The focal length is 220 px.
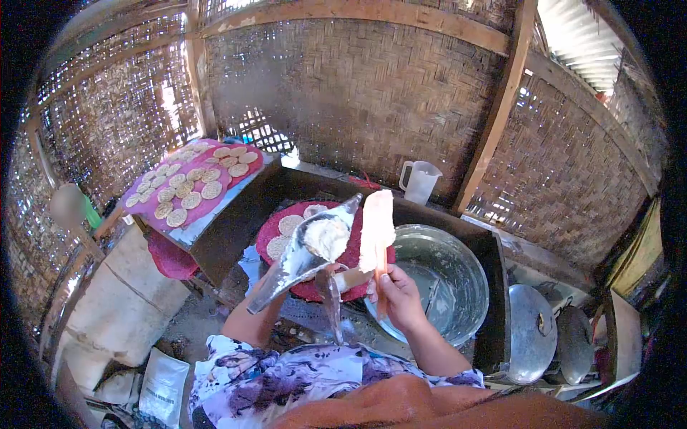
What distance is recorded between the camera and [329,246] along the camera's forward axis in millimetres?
288

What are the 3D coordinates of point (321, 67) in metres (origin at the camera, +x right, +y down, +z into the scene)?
(-0.087, -0.583, 0.720)

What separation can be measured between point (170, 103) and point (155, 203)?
72.7 cm

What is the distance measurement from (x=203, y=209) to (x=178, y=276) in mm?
381

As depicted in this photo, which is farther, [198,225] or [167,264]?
[167,264]

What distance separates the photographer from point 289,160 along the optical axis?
1.09 metres

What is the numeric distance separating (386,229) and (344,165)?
2.531ft

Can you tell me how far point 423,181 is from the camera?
32.81 inches

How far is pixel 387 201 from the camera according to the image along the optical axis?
29.1 cm

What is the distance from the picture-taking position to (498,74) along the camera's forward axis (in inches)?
18.62

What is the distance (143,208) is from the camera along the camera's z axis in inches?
22.09

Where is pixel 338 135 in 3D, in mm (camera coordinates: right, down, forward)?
(-23, -353, 925)

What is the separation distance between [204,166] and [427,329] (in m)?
0.90

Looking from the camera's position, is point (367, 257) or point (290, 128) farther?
point (290, 128)

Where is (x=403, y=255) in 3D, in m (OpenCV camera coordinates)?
(0.230, 0.153, 0.816)

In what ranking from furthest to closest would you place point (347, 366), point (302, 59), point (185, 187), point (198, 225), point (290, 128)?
1. point (290, 128)
2. point (302, 59)
3. point (185, 187)
4. point (198, 225)
5. point (347, 366)

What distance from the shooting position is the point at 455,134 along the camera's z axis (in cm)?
70.8

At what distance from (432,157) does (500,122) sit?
12.93 inches

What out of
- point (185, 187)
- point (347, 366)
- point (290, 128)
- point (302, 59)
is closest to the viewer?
point (347, 366)

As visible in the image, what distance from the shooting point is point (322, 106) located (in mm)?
846

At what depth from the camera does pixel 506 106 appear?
0.48 metres

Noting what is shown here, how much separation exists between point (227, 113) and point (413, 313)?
1359mm

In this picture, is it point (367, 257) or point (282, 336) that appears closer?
point (367, 257)
